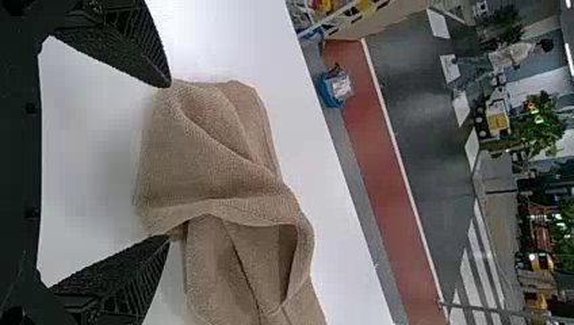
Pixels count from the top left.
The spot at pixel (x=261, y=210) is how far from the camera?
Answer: 0.22 meters
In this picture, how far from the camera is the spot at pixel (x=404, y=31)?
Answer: 4.06 meters
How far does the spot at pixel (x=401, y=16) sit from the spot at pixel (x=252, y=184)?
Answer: 2.57 meters
